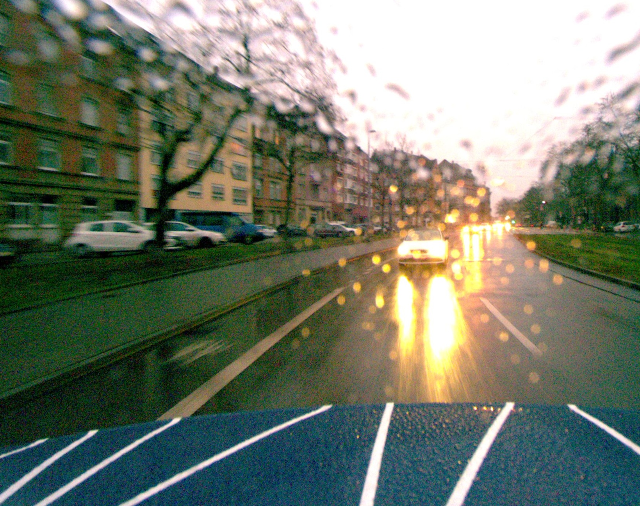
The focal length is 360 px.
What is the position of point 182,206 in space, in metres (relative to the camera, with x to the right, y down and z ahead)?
(-11.47, -4.17, 34.13)

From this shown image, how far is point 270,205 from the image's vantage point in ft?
150

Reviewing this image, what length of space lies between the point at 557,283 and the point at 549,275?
4.66 feet

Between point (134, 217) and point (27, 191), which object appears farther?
point (134, 217)

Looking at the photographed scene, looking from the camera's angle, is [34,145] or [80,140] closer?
[34,145]

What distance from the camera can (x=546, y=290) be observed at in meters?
7.54

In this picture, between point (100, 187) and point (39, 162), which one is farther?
point (100, 187)

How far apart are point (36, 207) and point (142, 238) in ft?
44.6

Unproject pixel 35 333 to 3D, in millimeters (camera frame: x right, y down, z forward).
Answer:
(-4153, 1176, 6510)

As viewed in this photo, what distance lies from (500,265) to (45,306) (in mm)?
12590

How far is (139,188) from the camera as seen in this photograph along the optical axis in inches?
1211

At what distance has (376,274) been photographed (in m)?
11.9

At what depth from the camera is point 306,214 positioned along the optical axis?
53695mm

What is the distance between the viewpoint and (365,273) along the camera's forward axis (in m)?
12.8

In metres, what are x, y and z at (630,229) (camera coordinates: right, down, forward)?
(38.48, -2.63, 37.13)

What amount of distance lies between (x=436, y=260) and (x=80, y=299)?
10084 millimetres

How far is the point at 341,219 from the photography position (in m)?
63.4

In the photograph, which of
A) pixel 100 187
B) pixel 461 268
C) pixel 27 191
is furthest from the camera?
pixel 100 187

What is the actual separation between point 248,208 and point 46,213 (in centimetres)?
1872

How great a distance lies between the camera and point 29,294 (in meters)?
8.98

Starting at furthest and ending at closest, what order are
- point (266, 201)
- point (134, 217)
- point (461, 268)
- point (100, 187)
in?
point (266, 201) → point (134, 217) → point (100, 187) → point (461, 268)

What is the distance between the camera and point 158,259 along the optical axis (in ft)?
41.1

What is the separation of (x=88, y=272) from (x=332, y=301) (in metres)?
7.40
